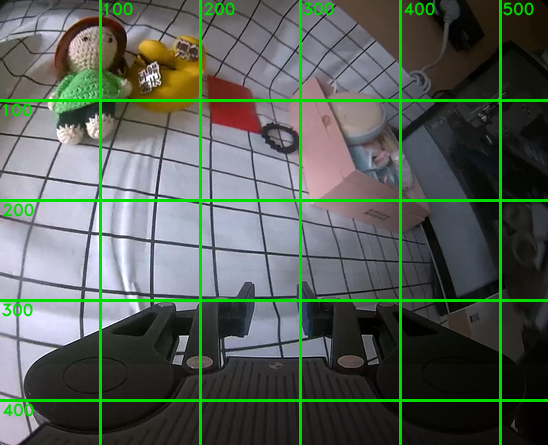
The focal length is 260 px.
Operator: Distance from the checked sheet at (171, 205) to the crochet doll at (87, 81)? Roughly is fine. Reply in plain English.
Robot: Around 13 centimeters.
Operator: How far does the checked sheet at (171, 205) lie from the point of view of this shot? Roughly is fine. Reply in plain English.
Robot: It's 19 centimeters away.
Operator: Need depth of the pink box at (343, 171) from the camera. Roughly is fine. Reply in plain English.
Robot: Around 25 centimeters.
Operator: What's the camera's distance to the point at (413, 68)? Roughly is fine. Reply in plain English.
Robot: 37 centimeters or so.
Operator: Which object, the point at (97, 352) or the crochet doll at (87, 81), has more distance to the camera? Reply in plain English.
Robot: The crochet doll at (87, 81) is more distant.
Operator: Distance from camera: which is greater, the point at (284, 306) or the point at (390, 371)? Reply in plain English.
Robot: Probably the point at (284, 306).
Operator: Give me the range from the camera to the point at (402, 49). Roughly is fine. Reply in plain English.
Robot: Close to 34 centimeters.
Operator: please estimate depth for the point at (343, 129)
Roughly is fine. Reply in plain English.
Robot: I'd say 29 centimeters.
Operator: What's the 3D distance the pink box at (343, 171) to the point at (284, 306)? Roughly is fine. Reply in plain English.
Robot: Somewhere around 14 centimeters.
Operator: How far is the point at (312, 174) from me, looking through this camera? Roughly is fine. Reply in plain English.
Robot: 29 centimeters from the camera.
